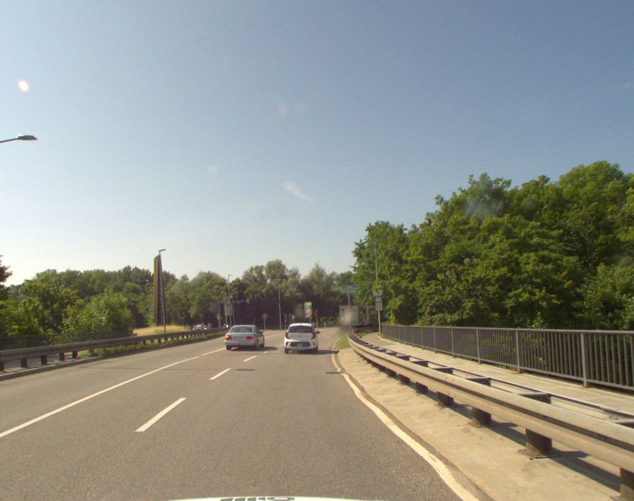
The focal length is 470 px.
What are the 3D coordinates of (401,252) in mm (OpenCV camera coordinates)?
(6844, 421, 41943)

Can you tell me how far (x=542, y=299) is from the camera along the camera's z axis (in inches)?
1252

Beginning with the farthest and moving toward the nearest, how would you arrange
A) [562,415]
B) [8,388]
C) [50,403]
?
[8,388]
[50,403]
[562,415]

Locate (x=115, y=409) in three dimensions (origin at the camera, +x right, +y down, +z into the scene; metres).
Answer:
(-3.58, 2.75, 7.54)

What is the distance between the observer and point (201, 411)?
7.52 metres

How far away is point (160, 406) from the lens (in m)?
7.92

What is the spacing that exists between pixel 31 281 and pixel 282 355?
64.4 ft

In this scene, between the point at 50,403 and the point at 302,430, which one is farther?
the point at 50,403

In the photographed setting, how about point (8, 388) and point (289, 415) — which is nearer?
point (289, 415)

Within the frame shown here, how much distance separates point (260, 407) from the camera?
792cm

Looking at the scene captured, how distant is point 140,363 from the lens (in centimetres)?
1651

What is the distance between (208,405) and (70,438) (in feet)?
9.10

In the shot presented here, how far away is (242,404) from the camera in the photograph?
824 cm

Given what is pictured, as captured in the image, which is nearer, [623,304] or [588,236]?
[623,304]

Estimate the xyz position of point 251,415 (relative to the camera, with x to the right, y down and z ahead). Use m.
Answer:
(-1.08, 2.63, 7.19)

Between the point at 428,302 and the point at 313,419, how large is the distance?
2597cm

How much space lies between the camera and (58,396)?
8.83m

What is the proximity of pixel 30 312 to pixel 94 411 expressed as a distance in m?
26.4

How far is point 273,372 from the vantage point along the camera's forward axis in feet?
44.6

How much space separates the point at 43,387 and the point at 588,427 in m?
11.0

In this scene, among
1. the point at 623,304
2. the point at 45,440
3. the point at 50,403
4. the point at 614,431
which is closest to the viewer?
the point at 614,431

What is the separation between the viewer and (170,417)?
6891 millimetres

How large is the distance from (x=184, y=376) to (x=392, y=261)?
30194 mm
